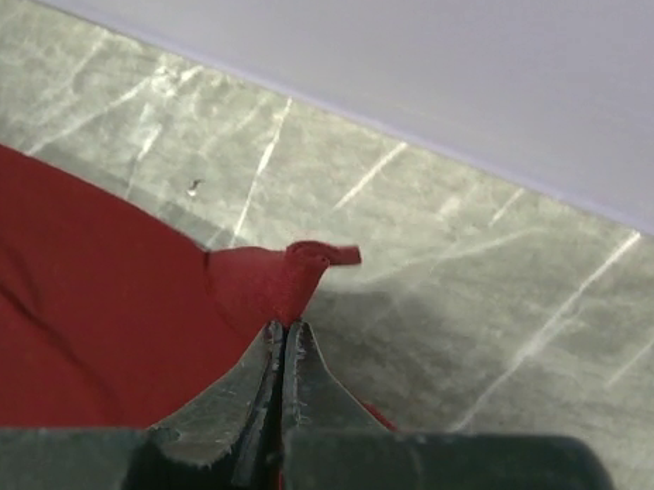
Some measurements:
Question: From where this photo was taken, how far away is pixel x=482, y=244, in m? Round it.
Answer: 0.34 m.

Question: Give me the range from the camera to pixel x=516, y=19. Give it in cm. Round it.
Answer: 22 cm.

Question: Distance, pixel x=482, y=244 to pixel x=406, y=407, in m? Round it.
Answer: 0.11 m.

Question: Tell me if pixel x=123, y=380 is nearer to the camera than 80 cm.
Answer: Yes.

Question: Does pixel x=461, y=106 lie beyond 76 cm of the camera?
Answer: No.

